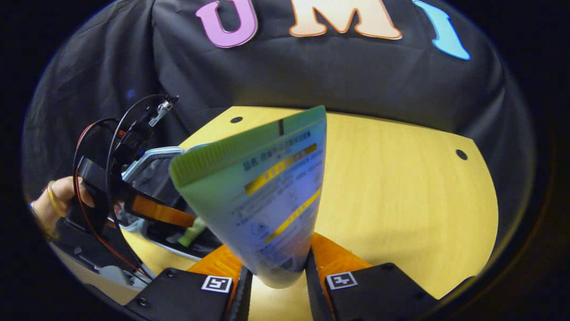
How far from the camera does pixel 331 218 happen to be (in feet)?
1.059

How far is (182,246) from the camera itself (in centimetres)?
28.7

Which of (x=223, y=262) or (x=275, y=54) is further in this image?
(x=275, y=54)

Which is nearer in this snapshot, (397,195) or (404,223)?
(404,223)

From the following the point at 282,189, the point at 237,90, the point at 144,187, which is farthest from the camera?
the point at 237,90

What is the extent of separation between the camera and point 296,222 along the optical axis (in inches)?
2.72

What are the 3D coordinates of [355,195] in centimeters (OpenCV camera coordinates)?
(16.1, 8.9, 35.7)

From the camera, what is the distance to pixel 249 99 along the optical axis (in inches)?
29.90

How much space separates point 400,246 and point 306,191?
0.327m

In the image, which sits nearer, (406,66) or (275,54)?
(406,66)

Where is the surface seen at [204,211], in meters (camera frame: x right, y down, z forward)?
(-0.023, 0.017, 0.044)

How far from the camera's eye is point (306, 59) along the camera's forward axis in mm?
525

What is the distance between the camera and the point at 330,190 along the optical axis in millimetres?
379

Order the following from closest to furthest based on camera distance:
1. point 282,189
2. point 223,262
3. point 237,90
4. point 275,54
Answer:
point 282,189 → point 223,262 → point 275,54 → point 237,90

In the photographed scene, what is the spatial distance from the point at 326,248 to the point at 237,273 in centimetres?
6.2

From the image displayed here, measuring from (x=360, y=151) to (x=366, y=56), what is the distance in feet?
1.263

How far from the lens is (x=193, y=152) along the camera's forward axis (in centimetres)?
3.8

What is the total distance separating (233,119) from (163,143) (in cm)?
59.0

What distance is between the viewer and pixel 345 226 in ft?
0.988

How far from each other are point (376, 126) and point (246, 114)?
563mm

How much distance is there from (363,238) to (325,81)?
0.588 meters

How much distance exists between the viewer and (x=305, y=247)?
87 millimetres

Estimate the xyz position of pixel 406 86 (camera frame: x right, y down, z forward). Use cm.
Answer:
(45.4, -30.8, 45.6)
